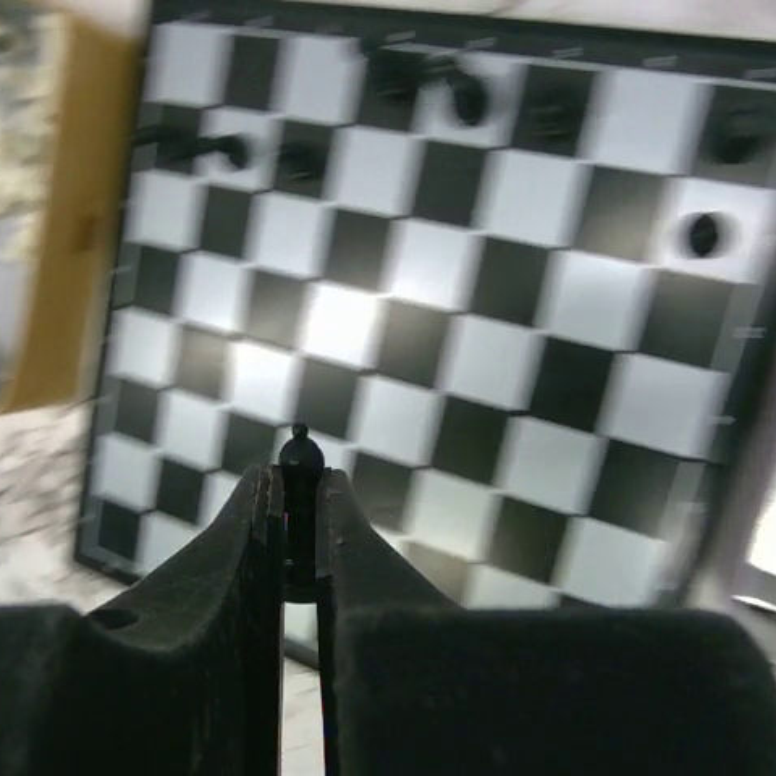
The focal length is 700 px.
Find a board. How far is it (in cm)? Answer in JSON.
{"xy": [479, 291], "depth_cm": 27.2}
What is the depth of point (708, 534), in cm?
25.4
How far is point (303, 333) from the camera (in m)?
0.302
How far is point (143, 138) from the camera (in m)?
0.321
